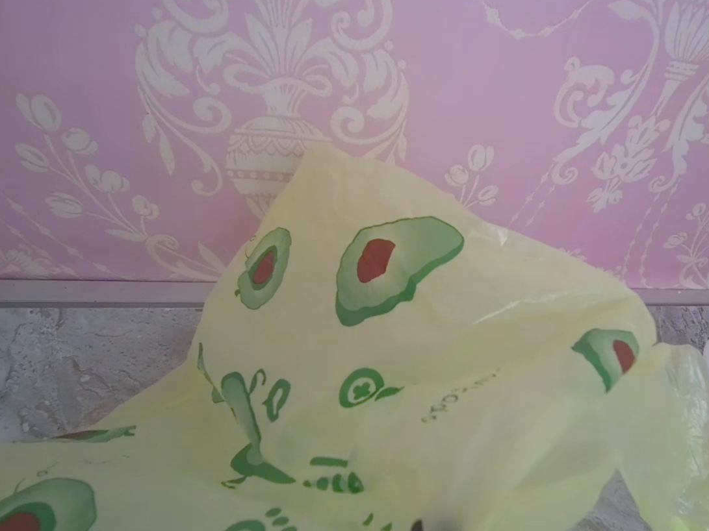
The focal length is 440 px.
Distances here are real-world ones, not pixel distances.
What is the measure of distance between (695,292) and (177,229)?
1.854 ft

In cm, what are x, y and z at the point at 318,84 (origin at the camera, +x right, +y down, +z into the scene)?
(-2.0, -11.1, 30.6)

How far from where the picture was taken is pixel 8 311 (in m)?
0.39

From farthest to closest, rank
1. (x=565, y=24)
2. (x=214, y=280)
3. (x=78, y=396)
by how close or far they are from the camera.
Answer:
1. (x=214, y=280)
2. (x=78, y=396)
3. (x=565, y=24)

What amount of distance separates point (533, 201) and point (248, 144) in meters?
0.24

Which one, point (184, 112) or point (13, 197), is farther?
point (13, 197)

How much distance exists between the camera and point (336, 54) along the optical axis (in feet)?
0.96

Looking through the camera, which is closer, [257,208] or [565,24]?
[565,24]

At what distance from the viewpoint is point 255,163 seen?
351 mm

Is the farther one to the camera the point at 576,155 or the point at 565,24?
the point at 576,155

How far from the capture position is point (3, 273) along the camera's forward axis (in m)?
0.43

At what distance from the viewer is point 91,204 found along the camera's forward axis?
14.85 inches

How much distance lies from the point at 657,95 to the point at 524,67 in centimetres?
11.2

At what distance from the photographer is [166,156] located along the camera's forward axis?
13.66 inches

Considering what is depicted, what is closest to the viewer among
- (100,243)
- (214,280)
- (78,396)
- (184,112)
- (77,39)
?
(77,39)

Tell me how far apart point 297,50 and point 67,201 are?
21.1 cm

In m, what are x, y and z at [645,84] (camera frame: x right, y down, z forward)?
(0.216, -0.126, 0.297)

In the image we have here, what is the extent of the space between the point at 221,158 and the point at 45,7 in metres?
0.11

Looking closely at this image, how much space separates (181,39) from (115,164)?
0.354 ft

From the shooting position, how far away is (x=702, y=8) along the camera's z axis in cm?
26.0

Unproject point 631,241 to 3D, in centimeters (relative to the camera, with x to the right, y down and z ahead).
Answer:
(29.0, -2.5, 41.5)

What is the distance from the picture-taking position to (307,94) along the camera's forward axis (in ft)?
1.02

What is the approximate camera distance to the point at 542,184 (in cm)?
36.2
